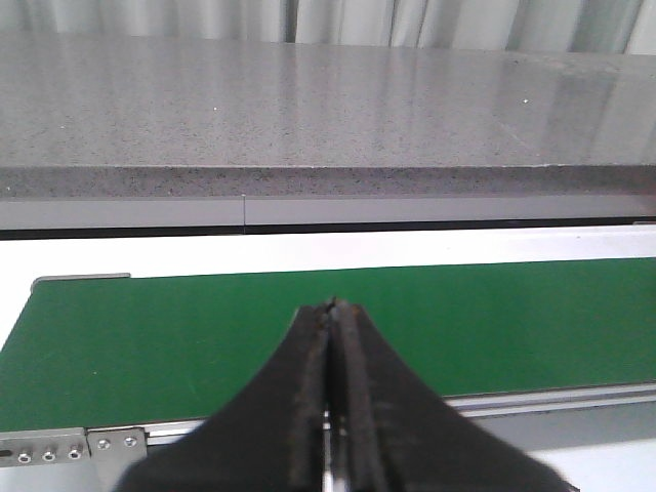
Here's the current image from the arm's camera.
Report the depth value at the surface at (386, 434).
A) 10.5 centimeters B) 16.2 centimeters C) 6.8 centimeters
C
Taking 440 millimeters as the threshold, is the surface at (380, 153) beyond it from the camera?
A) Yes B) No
A
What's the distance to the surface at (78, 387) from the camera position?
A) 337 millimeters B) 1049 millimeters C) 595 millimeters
A
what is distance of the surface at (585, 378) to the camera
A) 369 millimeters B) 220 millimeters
A
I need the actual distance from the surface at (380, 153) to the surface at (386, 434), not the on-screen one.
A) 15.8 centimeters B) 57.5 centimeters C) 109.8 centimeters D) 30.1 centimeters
B
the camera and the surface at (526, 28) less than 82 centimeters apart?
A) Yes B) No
B
